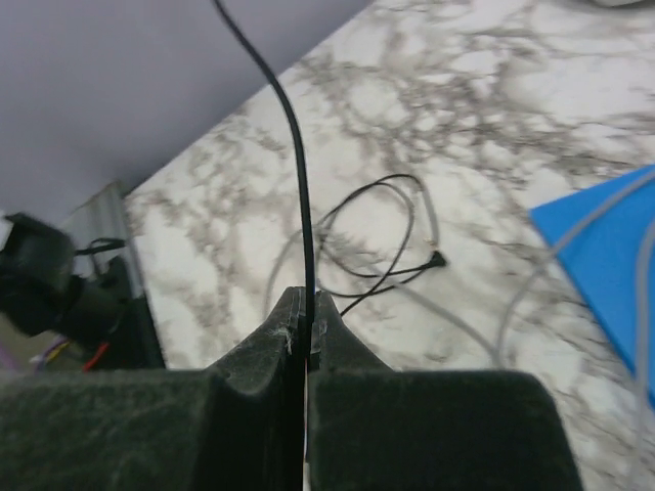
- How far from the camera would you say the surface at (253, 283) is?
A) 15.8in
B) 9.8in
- A
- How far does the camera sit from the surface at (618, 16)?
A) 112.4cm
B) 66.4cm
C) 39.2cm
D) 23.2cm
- C
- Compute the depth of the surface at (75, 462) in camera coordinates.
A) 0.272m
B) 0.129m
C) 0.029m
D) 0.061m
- C
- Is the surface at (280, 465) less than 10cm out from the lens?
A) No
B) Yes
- B
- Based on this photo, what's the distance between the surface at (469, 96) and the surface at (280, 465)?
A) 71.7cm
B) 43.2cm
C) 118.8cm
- B
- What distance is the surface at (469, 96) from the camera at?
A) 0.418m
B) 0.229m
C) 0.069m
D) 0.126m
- A
